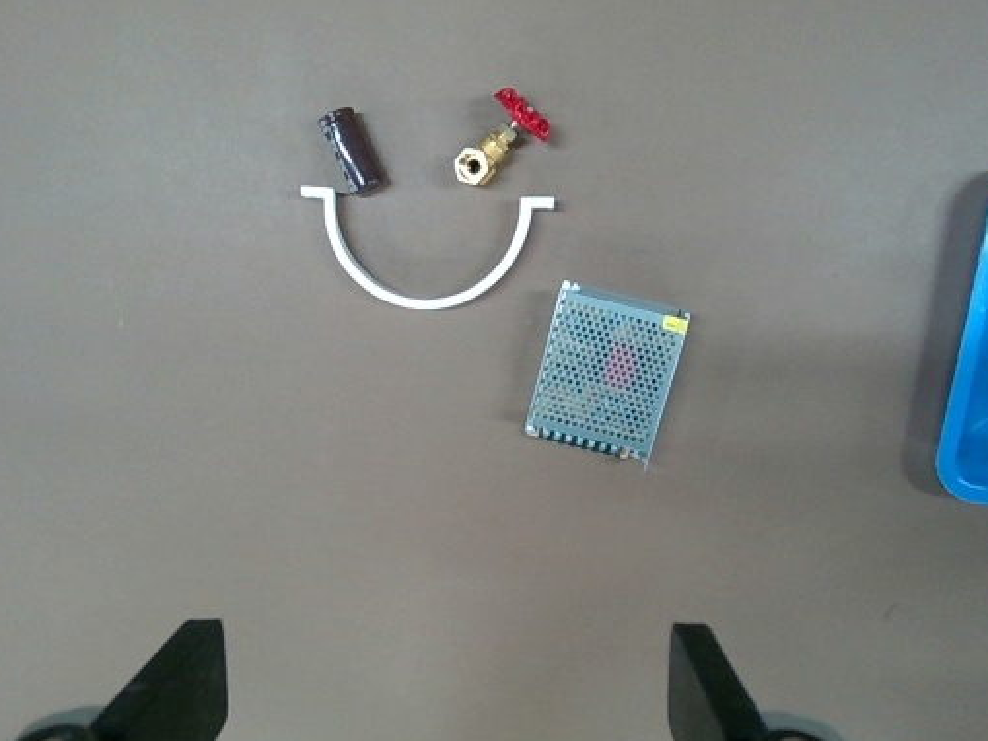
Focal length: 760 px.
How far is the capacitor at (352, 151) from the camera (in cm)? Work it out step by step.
Actual size ≈ 6.6 cm
Endpoints: (335, 109), (370, 191)
Size in pixels = sqrt((370 - 335)^2 + (191 - 109)^2) = 89 px
Distance = focal length * actual size / size in pixels = 760 * 6.6 / 89 = 56.4 cm
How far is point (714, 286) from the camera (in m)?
0.610
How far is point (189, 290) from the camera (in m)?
0.628
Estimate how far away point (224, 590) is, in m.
0.674
